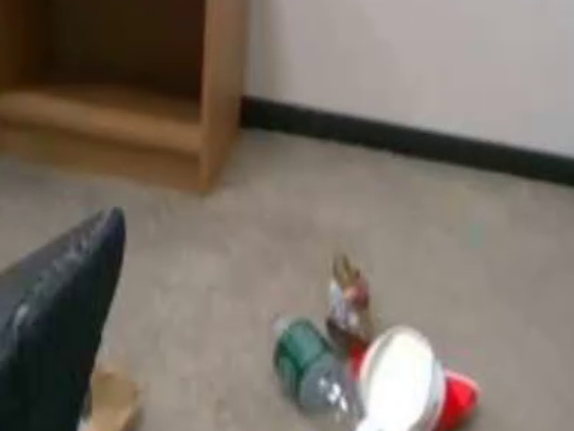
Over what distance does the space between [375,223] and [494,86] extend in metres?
0.395

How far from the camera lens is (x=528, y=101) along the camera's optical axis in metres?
1.412

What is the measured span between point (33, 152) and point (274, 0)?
48.7 cm

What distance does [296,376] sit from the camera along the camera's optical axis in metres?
0.780

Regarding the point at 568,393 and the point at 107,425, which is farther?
the point at 568,393

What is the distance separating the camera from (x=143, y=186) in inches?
46.76

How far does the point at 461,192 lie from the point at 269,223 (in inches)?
16.26

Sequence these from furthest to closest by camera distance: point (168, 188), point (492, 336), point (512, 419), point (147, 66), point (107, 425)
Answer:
point (147, 66)
point (168, 188)
point (492, 336)
point (512, 419)
point (107, 425)

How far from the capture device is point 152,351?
0.843m

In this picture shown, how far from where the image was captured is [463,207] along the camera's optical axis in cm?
130.0

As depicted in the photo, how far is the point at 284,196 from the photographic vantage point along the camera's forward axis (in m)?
1.230

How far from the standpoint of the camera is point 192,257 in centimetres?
102.5

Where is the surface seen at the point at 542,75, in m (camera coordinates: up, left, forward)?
(0.206, -0.500, 1.390)

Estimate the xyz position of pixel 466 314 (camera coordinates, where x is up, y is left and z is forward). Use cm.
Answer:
(-10.4, -25.2, 100.1)

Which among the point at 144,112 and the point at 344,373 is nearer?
the point at 344,373

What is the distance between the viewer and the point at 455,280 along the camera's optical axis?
1.077 m

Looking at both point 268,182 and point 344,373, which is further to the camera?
point 268,182

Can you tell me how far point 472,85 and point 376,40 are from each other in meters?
0.200

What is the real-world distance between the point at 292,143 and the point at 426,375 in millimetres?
717

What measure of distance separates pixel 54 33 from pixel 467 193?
2.627 feet

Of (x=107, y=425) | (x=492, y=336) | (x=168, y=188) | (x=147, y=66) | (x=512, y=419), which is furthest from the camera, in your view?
(x=147, y=66)

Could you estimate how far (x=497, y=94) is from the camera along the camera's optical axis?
4.642 ft

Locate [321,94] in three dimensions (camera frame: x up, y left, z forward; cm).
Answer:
(18.0, -7.4, 145.2)
